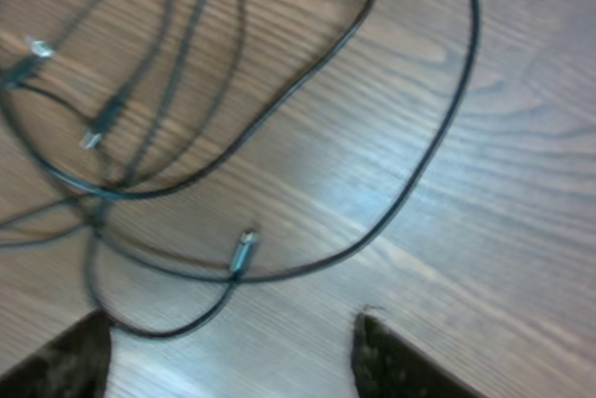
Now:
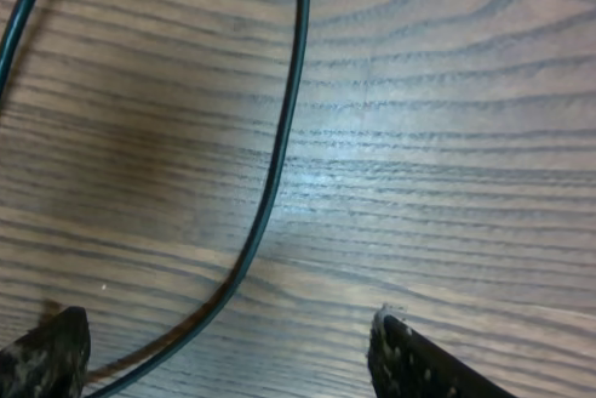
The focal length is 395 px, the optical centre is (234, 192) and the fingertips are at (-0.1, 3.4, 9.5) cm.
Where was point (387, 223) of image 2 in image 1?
[461, 240]
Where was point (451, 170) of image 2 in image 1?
[511, 221]
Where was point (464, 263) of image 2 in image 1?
[501, 278]
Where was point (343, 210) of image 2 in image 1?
[439, 224]
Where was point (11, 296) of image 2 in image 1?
[237, 212]
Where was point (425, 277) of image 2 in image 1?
[474, 278]
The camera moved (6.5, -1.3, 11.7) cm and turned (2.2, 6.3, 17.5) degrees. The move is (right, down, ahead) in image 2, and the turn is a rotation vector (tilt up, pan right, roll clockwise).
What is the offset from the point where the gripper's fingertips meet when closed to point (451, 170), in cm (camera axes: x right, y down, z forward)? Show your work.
Same point in image 1: (511, 221)
Lens distortion: small
Without the rotation = (511, 221) rotated by (-2.2, -6.3, -17.5) degrees = (450, 161)
Disparity in y = 161 - 170 = -9 px, too small to triangulate
Depth by eye ≈ 15.3 cm
Right of the camera = (x - centre x) * depth / focal length = (451 - 234) * 15.3 / 395 = 8.4 cm
Down from the camera = (y - centre y) * depth / focal length = (170 - 192) * 15.3 / 395 = -0.9 cm
Offset = (right, down, depth) - fingertips = (8.4, -0.9, 15.3) - (-0.1, 3.4, 9.5) = (8.5, -4.3, 5.8) cm
If I closed now, would that point be between the fingertips? no
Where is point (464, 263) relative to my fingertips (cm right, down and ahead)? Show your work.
Same point in image 1: (501, 278)
Lens distortion: small
Without the rotation = (501, 278) rotated by (-2.2, -6.3, -17.5) degrees = (458, 214)
Disparity in y = 214 - 263 = -49 px
Pixels from centre = 214 - 192 = 22 px
Depth = (focal length * move down - pixels from centre * move ahead) / disparity = (395 * (-1.3) - 22 * 11.7) / (-49) = (-513.5 - 257.4) / (-49) = -770.9 / (-49) = 15.7 cm
Right of the camera = (x - centre x) * depth / focal length = (464 - 234) * 15.7 / 395 = 9.1 cm
Down from the camera = (y - centre y) * depth / focal length = (263 - 192) * 15.7 / 395 = 2.8 cm
Offset = (right, down, depth) - fingertips = (9.1, 2.8, 15.7) - (-0.1, 3.4, 9.5) = (9.2, -0.6, 6.2) cm
If I closed now, would that point be between the fingertips? no
